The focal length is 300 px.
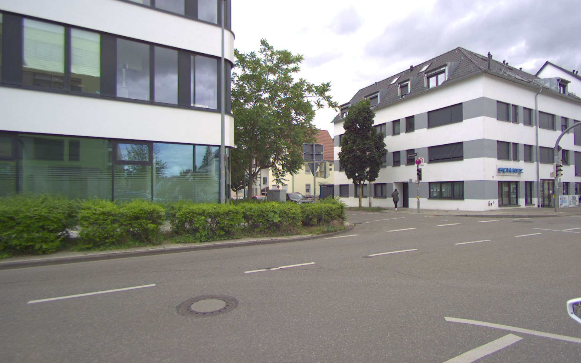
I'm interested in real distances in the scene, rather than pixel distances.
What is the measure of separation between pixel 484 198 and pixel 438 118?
6850mm

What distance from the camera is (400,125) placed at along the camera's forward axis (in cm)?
2643

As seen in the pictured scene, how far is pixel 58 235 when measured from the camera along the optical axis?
27.2ft

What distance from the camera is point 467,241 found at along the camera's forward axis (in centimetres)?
812

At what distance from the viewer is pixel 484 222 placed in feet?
42.5

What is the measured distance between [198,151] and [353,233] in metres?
7.26

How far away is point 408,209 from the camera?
22.2 meters

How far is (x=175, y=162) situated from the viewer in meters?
12.3

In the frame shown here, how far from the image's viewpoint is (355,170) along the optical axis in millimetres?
26912

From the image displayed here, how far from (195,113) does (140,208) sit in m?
5.60

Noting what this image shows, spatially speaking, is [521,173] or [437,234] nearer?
[437,234]

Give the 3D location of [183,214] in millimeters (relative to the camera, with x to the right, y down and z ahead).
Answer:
(-3266, 885, 8920)

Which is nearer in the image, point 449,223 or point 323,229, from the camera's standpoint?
point 323,229

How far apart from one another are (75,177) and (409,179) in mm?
23244

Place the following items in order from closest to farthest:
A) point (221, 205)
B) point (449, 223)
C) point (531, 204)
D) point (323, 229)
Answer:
point (221, 205), point (323, 229), point (449, 223), point (531, 204)

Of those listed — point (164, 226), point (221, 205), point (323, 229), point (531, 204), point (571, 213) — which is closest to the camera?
point (221, 205)

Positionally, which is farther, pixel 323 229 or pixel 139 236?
pixel 323 229

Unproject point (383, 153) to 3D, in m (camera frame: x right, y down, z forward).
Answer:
(8.61, -2.75, 28.24)

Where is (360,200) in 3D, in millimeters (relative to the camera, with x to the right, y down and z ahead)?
(7007, 1665, 30906)

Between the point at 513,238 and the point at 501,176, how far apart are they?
15.9 meters

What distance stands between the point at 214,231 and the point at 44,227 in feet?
13.7

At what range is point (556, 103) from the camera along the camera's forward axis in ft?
85.5

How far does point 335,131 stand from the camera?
34.5m
